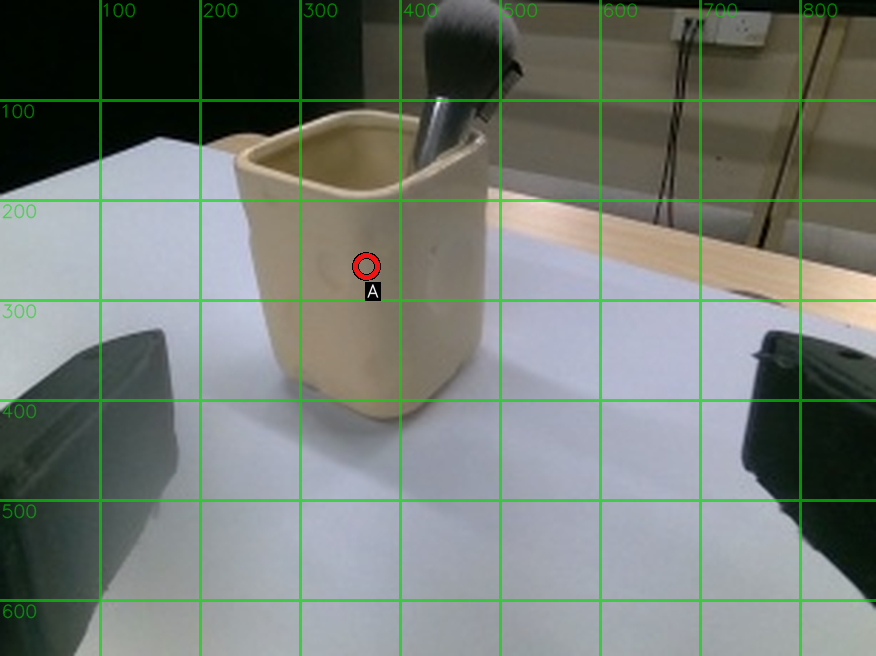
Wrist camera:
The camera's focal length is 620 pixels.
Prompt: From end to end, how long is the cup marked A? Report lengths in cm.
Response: Around 13.5 cm.

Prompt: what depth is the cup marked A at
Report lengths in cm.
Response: Around 22.2 cm.

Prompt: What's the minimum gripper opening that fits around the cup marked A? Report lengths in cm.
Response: Around 9.6 cm.

